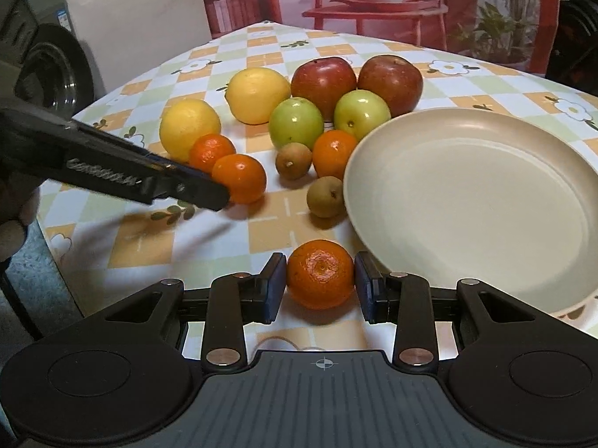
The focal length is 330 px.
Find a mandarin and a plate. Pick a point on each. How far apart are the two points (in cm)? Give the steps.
Mandarin: at (320, 274), depth ~ 13.8 cm
Plate: at (590, 272), depth ~ 14.5 cm
Gap in the image plane ~ 16.6 cm
Depth gap = 14.5 - 13.8 = 0.7 cm
Straight-line distance = sqrt(gap in the image plane**2 + depth gap**2) = sqrt(16.6**2 + 0.7**2) = 16.6 cm
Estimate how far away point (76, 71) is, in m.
0.948
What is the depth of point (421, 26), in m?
0.929
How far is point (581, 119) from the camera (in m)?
0.296
